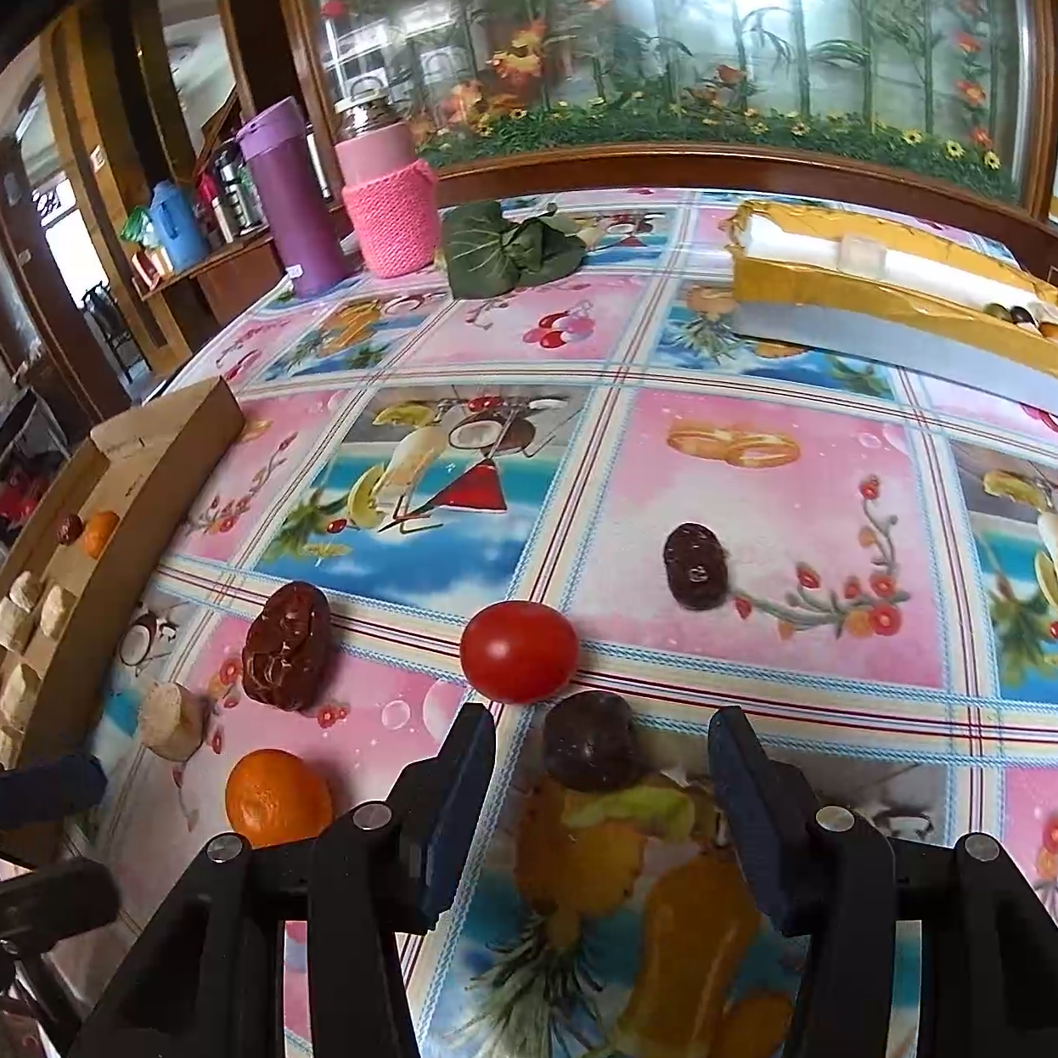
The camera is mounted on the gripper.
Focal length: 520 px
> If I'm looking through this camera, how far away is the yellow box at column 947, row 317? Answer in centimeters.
18.7cm
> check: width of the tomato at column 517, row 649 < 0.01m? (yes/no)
No
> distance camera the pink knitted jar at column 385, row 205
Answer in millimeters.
328mm
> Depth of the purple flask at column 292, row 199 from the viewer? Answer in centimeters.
33.0cm
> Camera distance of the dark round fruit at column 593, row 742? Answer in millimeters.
122mm
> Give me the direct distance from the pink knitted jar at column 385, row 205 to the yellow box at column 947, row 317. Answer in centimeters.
41.8cm
